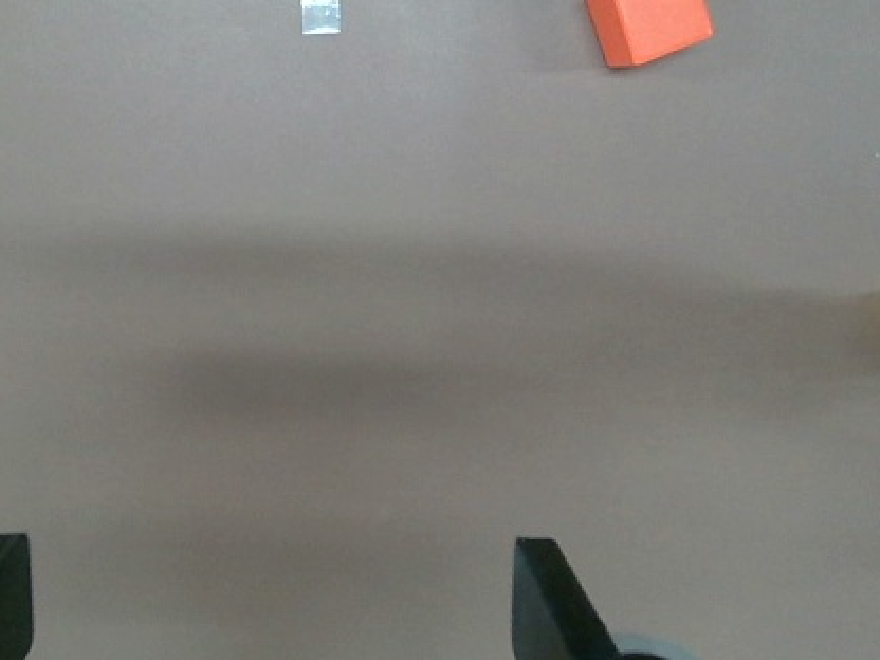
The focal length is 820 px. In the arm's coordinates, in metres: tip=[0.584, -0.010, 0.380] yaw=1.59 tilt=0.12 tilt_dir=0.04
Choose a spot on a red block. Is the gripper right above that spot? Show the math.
Red block: at (650, 15)
Spot straight below the gripper: (309, 218)
Offset right in the picture ≈ 0.201 m
Offset up in the picture ≈ 0.124 m
Picture right, in the arm's axes = (cos(yaw), sin(yaw)) = (cos(1.59), sin(1.59)) = (-0.019, 1.000)
Picture up, in the arm's axes = (-sin(yaw), cos(yaw)) = (-1.000, -0.019)
Move = offset right × picture right + offset up × picture up = 0.201 × (-0.019, 1.000) + 0.124 × (-1.000, -0.019) = (-0.128, 0.199) m
New position = tip + move = (0.584, -0.010) + (-0.128, 0.199) = (0.456, 0.189) m
Distance to move = √((-0.128)² + 0.199²) = 0.237 m
Lined up (within 0.02 m)? 0.237 ≥ 0.02, so no
